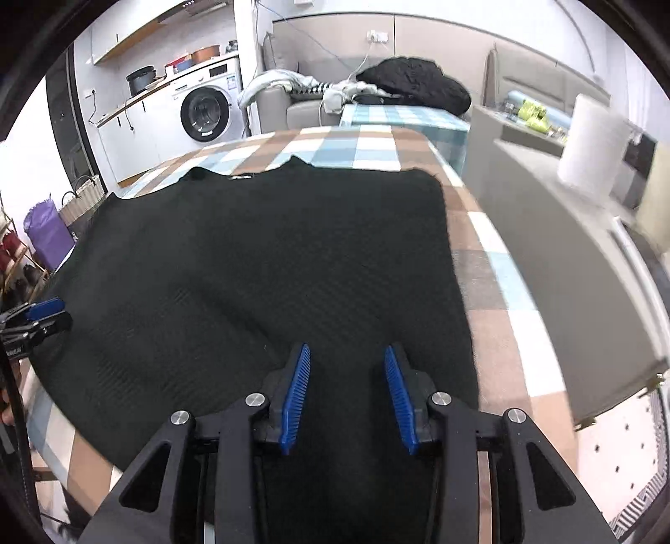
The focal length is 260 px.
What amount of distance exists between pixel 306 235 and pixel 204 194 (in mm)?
180

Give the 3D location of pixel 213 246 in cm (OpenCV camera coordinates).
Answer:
(-11.3, -3.8, 19.8)

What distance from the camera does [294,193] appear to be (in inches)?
9.59

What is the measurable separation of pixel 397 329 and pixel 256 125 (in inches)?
83.62

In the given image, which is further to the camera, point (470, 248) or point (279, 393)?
point (470, 248)

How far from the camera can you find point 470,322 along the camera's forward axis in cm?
15.5

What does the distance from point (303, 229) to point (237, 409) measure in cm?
15.7

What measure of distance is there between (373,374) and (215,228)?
7.57 inches

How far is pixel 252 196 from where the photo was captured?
25.1cm

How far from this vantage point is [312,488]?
90 mm

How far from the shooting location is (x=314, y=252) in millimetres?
183

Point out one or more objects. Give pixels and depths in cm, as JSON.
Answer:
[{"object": "checked counter", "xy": [494, 268], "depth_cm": 18.6}]

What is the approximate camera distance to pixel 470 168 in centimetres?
84.0

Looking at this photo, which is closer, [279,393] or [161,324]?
[279,393]

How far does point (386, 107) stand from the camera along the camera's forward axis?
122.9cm

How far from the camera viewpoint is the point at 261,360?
0.13 m

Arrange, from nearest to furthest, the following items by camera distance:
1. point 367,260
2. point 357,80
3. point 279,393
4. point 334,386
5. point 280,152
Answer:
point 279,393 < point 334,386 < point 367,260 < point 280,152 < point 357,80

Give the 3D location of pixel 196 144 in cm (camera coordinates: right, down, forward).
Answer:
(-137.4, -135.2, 179.2)
